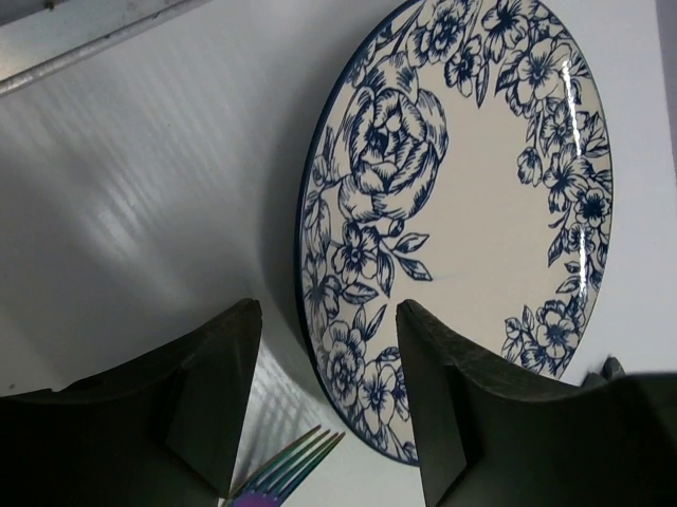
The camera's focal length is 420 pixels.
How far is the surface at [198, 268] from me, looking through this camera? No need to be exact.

14 cm

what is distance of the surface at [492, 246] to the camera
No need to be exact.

22 cm

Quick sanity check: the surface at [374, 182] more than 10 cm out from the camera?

yes

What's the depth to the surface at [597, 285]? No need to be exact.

25 cm

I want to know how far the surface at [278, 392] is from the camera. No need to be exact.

16 cm

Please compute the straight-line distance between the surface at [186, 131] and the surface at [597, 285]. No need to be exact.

25 cm

